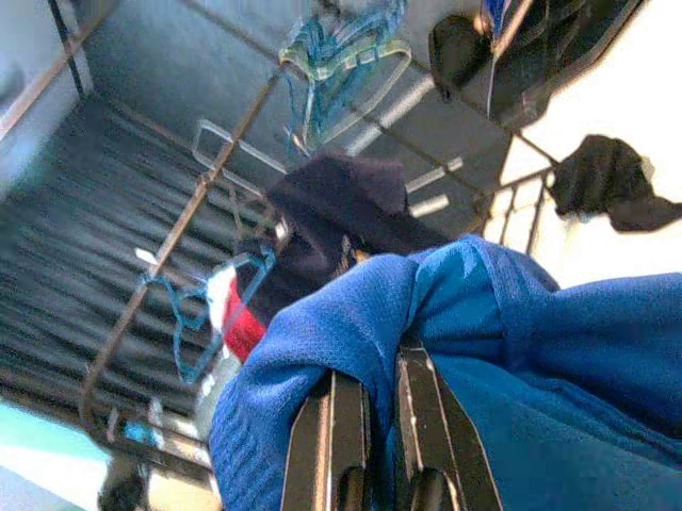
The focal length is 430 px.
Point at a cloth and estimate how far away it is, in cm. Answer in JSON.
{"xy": [600, 180], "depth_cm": 87.4}
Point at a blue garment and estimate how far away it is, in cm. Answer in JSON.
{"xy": [565, 378], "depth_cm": 10.8}
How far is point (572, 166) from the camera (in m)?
0.92
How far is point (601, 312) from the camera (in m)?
0.10
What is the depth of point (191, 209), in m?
0.80
